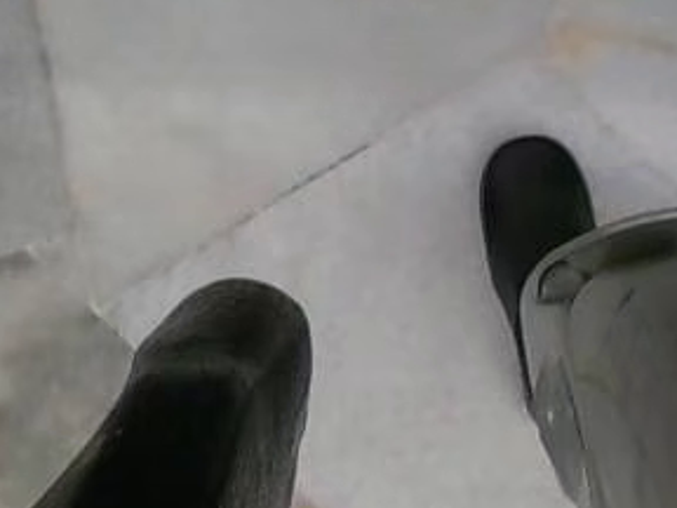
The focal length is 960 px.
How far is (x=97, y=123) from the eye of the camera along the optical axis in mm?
627

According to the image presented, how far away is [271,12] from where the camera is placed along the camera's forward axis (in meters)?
0.606

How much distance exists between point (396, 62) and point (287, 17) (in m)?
0.072

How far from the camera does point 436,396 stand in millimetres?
611

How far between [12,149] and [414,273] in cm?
26.5

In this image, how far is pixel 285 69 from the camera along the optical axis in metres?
0.608

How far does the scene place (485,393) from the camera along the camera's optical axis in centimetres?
60.6

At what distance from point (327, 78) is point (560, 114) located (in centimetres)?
14.7

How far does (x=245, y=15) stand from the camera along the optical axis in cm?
60.8

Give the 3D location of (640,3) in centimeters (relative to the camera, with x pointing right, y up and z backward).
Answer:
(18.6, 15.5, -57.5)

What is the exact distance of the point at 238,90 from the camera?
613 millimetres

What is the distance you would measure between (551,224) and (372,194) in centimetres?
11.8

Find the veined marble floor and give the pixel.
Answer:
(62, 69)

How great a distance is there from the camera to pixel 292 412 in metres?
0.098

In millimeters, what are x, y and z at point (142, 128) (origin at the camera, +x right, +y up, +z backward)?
(-120, 79, -623)
